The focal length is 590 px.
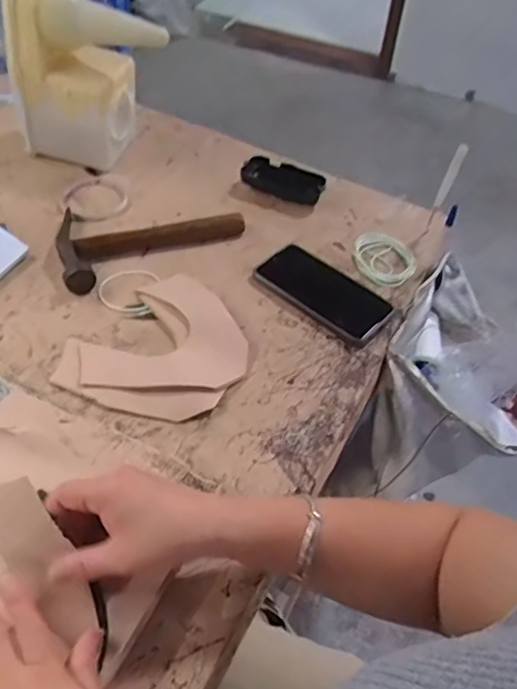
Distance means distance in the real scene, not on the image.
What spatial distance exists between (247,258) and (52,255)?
0.225m

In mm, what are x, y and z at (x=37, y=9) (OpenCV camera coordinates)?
(-249, -377, 670)

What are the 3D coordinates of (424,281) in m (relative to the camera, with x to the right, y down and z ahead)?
(0.197, -0.074, 0.701)

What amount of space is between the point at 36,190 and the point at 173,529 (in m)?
0.540

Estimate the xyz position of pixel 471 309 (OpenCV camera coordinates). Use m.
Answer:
(0.274, -0.045, 0.759)

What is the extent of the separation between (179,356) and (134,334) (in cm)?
5.6

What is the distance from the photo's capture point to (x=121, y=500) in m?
0.394

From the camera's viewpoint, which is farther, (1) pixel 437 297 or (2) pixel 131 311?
(1) pixel 437 297

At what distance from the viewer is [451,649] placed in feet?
0.970

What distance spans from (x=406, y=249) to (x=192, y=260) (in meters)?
0.266

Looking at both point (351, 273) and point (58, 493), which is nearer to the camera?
point (58, 493)

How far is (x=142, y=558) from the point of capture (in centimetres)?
38.3

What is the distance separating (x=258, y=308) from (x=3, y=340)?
0.268 m

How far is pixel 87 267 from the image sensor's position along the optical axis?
0.630 metres

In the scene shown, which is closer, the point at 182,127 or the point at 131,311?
the point at 131,311

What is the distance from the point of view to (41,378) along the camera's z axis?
0.572 meters

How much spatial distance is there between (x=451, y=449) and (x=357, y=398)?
209mm

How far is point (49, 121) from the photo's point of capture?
74.8 centimetres

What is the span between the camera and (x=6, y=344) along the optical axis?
1.936 ft

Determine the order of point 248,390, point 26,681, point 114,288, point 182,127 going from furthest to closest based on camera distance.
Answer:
point 182,127
point 114,288
point 248,390
point 26,681

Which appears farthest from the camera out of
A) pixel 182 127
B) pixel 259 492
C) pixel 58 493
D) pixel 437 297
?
pixel 182 127

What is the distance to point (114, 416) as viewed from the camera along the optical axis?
21.53 inches

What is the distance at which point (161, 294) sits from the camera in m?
0.643
